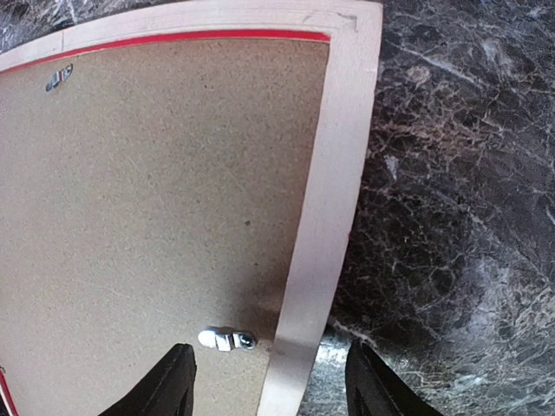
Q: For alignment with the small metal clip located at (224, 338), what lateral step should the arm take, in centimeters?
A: It comes to 1.9 cm to the left.
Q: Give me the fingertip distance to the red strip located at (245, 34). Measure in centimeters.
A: 11.8 cm from the fingertips.
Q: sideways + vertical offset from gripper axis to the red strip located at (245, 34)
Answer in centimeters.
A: Move 1.0 cm to the left and 10.4 cm up.
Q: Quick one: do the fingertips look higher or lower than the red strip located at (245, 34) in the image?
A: In the image, the fingertips appear lower than the red strip located at (245, 34).
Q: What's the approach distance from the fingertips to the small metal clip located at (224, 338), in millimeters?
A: Roughly 17 mm.
